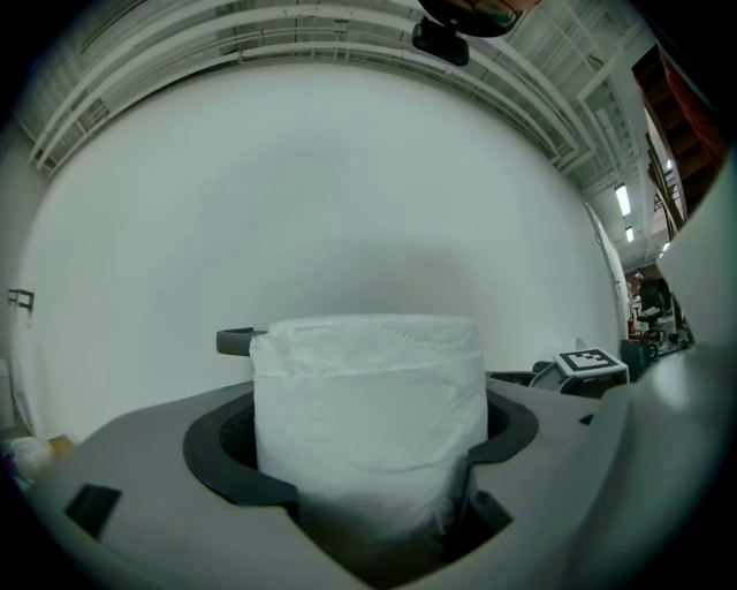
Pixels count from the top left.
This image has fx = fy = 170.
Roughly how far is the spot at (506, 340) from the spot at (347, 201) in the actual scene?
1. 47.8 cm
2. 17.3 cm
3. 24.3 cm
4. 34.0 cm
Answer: 1
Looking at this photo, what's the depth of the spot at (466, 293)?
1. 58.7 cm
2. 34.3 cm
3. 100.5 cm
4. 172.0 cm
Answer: 2
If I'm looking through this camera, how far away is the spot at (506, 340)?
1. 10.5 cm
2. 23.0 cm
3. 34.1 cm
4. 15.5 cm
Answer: 3
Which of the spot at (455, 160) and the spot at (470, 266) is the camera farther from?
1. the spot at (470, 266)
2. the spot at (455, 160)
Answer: 2
